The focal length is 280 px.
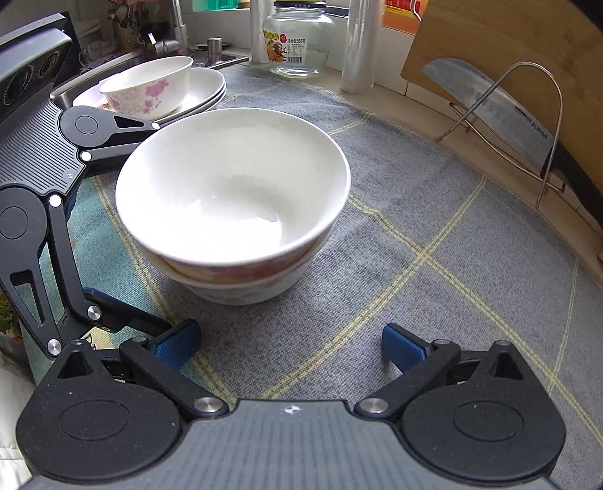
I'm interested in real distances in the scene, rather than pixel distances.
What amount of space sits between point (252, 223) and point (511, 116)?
11.32 inches

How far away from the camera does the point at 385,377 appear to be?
13.7cm

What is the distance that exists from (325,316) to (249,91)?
329 millimetres

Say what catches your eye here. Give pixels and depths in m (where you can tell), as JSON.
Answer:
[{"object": "flowered bowl", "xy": [147, 89], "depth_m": 0.207}, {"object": "sink", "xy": [66, 89]}]

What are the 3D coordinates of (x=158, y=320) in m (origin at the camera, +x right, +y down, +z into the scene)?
(-0.075, 0.035, 0.143)

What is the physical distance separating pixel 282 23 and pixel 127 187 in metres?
0.383

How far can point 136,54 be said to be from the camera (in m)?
0.670

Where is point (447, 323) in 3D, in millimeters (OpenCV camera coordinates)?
(98, 42, 154)

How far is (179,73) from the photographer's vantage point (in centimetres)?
22.0

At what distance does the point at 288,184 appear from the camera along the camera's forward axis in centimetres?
15.1

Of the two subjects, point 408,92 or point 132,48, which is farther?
point 132,48

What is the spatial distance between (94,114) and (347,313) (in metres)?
0.213

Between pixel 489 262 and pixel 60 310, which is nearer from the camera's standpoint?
pixel 60 310

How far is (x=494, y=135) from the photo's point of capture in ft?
0.816

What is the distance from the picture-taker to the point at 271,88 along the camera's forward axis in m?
0.346

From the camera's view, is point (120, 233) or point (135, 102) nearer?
point (120, 233)

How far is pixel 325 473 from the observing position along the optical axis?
0.115ft

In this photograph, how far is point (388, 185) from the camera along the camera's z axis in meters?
0.226
